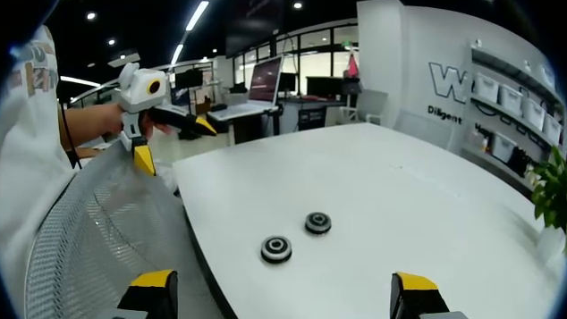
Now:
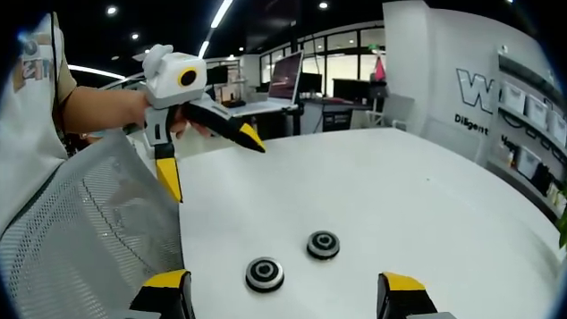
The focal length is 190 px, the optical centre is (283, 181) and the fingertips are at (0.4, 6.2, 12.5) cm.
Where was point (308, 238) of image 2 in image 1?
[306, 217]
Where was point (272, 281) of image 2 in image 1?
[283, 253]
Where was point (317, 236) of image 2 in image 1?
[312, 216]
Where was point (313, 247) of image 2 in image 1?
[310, 224]
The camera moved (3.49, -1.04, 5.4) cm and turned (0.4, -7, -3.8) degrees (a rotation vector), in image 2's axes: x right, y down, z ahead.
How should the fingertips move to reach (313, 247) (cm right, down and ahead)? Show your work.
In image 1: (310, 224)
Lens distortion: small
With the camera's turn undone = (310, 224) rotated by (-0.4, 7, 3.8) degrees = (331, 229)
Shift in x = 331 - 313 = 18 px
Pixels from centre = 331 - 283 = 48 px
Depth = (focal length * move right - pixels from centre * move ahead) / shift = (190 * 3.49 - 48 * 5.4) / 18 = (663.1 - 259.2) / 18 = 403.9 / 18 = 22.4 cm
Right of the camera: about 3.7 cm
Down from the camera: about 8.2 cm
From the fingertips = (right, down, depth) - fingertips = (3.7, 8.2, 22.4) - (0.4, 6.2, 12.5) = (3.3, 2.0, 9.9) cm
If I closed now, would that point be between the fingertips? no
